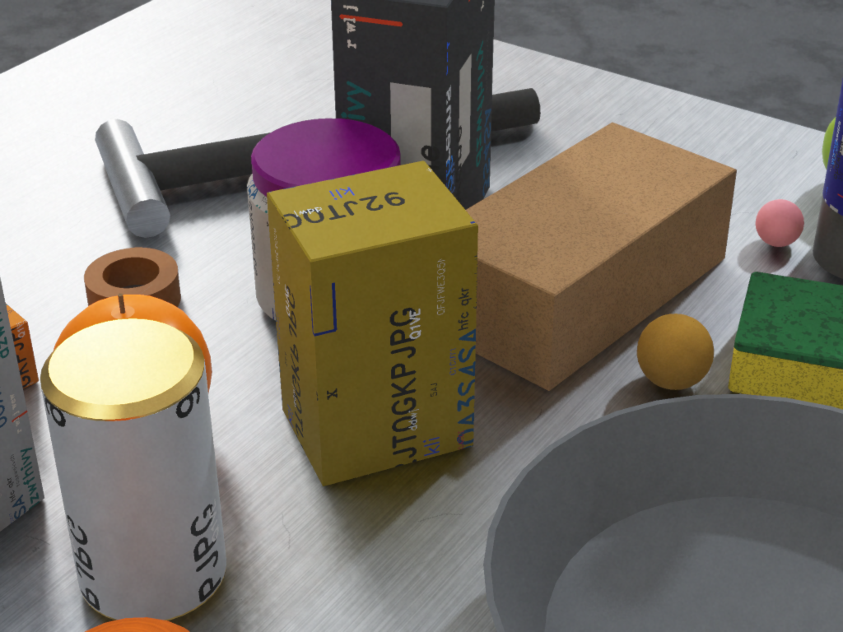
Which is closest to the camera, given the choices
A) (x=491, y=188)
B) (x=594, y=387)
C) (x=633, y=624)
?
(x=633, y=624)

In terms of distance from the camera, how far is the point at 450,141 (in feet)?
2.753

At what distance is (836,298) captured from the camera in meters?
0.793

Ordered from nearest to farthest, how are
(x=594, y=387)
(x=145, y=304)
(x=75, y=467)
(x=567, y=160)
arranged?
(x=75, y=467) → (x=145, y=304) → (x=594, y=387) → (x=567, y=160)

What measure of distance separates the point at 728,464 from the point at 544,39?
7.217ft

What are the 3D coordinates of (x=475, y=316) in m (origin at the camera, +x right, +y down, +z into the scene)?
(0.025, 0.000, 0.699)

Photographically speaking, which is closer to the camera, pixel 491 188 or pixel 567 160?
pixel 567 160

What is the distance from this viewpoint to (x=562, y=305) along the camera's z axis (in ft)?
2.482

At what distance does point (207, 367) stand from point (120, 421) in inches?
6.01

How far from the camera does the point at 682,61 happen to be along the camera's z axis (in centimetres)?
274.6

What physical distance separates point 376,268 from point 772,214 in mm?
318

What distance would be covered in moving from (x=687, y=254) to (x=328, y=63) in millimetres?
374

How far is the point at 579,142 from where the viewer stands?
87.6 cm

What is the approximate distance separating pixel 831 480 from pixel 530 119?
0.396 m

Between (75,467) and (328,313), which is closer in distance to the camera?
(75,467)

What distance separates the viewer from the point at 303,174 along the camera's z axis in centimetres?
77.9

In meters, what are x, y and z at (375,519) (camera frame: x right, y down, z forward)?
(-0.022, 0.096, 0.703)

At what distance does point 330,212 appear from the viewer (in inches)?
26.71

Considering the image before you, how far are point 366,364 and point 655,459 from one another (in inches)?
5.66

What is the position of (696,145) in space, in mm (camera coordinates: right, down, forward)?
(185, -115, 1001)

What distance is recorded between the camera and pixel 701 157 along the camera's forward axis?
0.861 metres

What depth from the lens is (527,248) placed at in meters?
0.781

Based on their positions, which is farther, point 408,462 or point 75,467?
point 408,462
